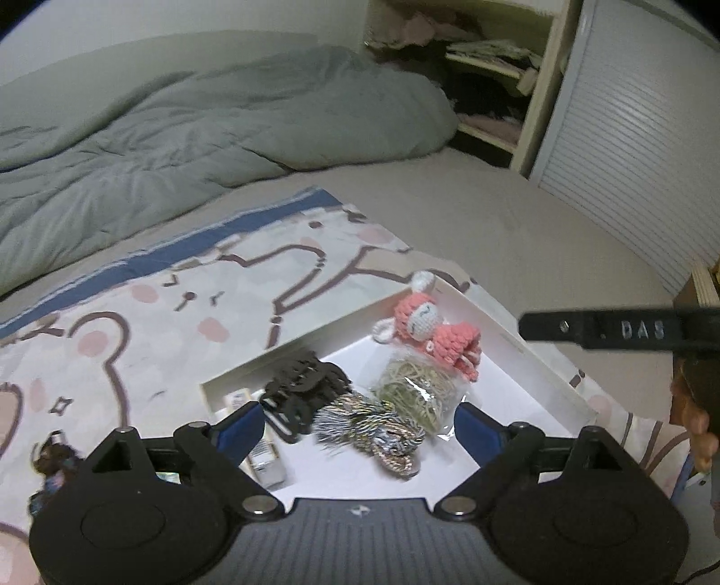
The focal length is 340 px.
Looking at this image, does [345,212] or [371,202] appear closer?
[345,212]

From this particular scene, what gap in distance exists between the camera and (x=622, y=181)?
27.62 inches

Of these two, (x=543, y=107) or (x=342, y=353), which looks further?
(x=543, y=107)

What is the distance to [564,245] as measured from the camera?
68.5cm

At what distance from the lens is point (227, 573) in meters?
0.040

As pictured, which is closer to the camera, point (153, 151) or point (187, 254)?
point (187, 254)

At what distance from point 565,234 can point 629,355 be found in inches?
15.55

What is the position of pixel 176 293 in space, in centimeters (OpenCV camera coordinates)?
(-24.7, -4.9, 40.6)

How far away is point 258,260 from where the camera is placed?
469mm

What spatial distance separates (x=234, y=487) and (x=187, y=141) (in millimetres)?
721

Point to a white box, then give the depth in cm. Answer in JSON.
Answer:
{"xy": [540, 369], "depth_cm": 34.1}

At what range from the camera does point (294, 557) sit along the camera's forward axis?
0.046m

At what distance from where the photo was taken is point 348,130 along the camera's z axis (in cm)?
77.1

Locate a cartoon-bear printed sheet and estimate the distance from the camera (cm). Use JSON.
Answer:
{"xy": [135, 324], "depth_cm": 35.6}

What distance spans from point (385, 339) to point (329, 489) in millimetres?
187

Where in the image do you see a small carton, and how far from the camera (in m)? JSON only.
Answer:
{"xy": [266, 455], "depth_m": 0.235}

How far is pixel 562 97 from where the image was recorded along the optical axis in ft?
2.310

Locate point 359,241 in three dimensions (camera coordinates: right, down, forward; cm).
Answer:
(0.1, -13.9, 52.3)

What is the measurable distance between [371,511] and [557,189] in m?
1.151

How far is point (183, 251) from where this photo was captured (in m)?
0.474

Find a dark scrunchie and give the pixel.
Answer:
[54,468]
